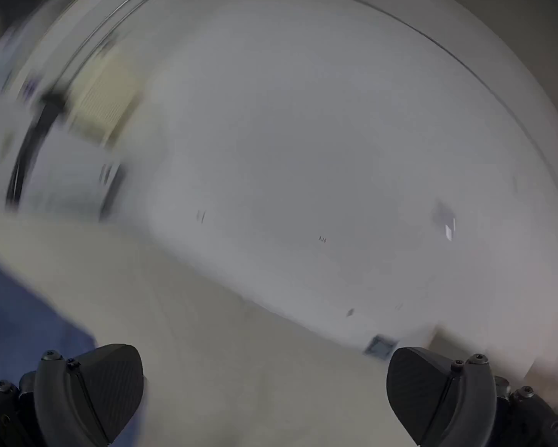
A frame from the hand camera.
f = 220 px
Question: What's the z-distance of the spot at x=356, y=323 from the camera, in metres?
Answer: It's 1.097 m away.

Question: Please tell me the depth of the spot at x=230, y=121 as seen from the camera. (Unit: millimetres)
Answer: It's roughly 1183 mm from the lens.

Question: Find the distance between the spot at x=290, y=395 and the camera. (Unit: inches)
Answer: 17.2 in.

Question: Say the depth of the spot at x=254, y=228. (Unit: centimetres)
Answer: The depth is 114.0 cm.

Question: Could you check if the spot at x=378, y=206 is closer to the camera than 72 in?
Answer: yes

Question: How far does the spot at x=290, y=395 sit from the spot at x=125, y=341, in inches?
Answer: Best guess: 16.5 in.

